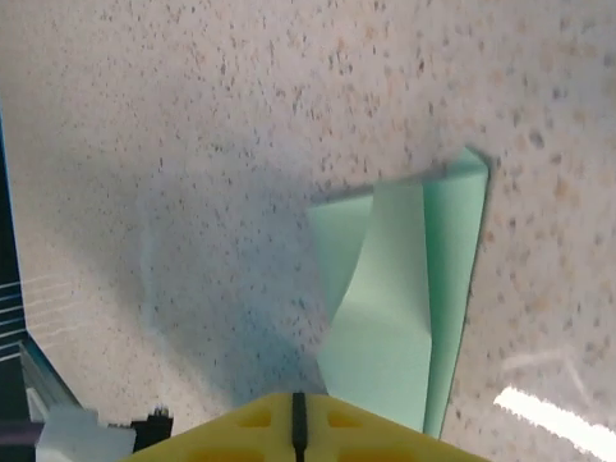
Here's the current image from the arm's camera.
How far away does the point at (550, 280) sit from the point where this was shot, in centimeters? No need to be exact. Depth: 14 centimeters.
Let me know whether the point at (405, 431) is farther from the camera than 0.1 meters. No
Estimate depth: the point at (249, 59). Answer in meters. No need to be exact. 0.23 meters or so.
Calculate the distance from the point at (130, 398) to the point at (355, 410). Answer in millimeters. Estimated: 381 millimeters.
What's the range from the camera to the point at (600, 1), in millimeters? Depth: 124 millimeters.
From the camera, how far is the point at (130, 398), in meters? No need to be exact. Depth: 0.41 meters.
